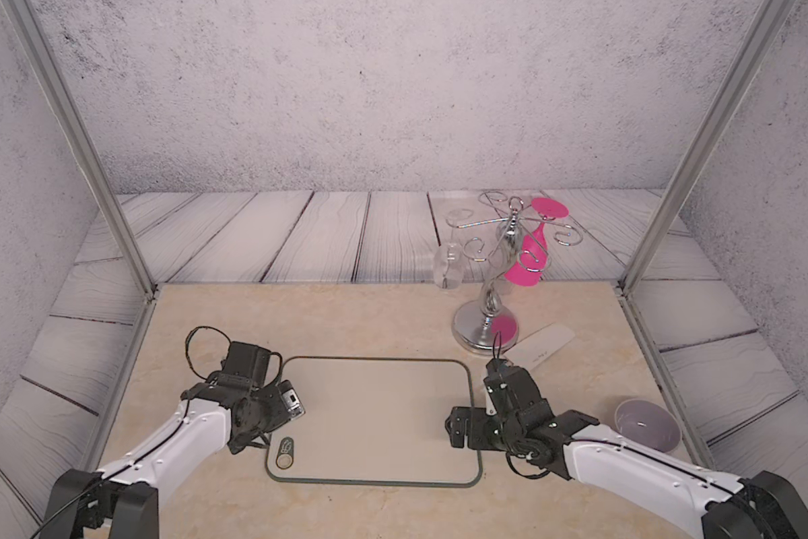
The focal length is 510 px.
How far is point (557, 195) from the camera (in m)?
1.089
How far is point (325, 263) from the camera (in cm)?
123.1
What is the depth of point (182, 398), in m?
0.653
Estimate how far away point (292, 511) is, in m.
0.887
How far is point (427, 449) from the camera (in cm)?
95.9
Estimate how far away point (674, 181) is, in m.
1.050
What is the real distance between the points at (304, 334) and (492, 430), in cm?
50.8
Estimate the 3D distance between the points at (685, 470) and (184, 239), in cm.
104.6
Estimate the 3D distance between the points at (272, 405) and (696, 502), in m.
0.581
